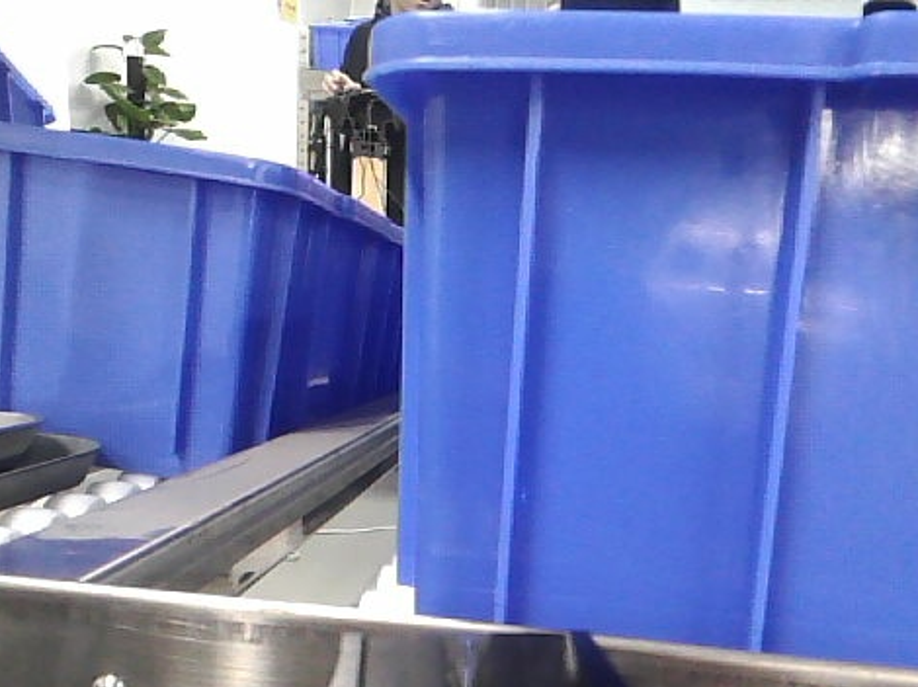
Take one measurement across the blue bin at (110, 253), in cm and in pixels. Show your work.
Real span ≈ 16.1 cm
Endpoints: (87, 436), (125, 140)
Apparent span = √((125 - 87)² + (436 - 140)²) = 298 px
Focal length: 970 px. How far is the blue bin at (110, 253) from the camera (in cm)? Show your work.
Distance = focal length · real span / apparent span = 970 · 16.1 / 298 = 52.4 cm
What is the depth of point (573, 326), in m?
0.261
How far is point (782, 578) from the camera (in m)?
0.261
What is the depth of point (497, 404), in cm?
26.9
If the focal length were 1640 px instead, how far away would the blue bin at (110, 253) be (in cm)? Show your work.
Distance = focal length · real span / apparent span = 1640 · 16.1 / 298 = 88.6 cm
